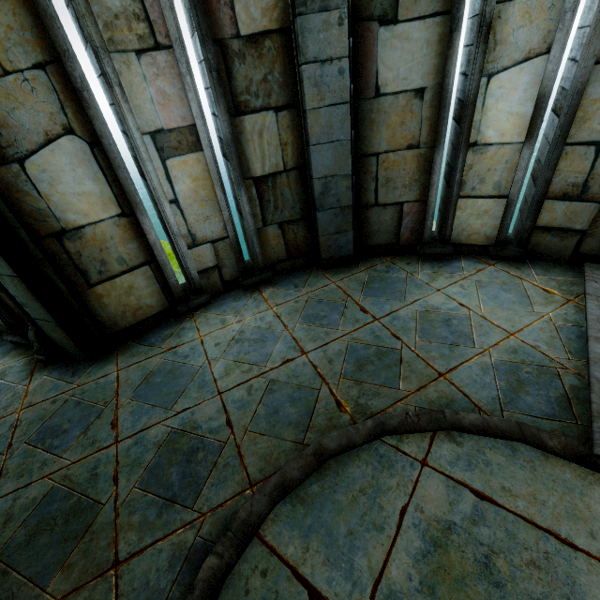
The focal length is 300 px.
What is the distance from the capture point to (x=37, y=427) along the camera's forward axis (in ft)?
9.43

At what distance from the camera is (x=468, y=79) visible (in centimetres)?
313

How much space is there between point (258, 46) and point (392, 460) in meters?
3.91

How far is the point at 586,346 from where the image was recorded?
9.19 ft

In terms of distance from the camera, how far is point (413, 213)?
160 inches

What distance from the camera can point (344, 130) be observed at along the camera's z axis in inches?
132

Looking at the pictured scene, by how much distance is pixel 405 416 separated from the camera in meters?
2.46

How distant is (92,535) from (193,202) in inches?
123

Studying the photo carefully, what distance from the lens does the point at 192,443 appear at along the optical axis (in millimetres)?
2543

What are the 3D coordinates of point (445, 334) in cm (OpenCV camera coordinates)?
(153, 36, 314)

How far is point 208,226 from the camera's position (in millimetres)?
3707

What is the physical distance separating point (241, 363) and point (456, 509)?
217cm

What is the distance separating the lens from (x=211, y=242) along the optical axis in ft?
12.5

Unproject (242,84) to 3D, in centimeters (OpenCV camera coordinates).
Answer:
(-59, -221, 308)

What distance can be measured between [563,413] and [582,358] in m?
0.71

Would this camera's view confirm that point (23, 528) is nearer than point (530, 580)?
No

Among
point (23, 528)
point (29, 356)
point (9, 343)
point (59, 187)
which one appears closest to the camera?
point (23, 528)

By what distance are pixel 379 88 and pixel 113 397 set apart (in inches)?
169

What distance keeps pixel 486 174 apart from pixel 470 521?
3.56m

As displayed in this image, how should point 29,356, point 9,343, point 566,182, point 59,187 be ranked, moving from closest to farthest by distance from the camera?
point 59,187
point 566,182
point 29,356
point 9,343

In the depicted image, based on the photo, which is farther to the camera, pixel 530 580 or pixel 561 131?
pixel 561 131

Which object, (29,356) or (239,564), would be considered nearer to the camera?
(239,564)

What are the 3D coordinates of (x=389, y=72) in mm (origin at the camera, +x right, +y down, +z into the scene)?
(945, -2399, 3166)
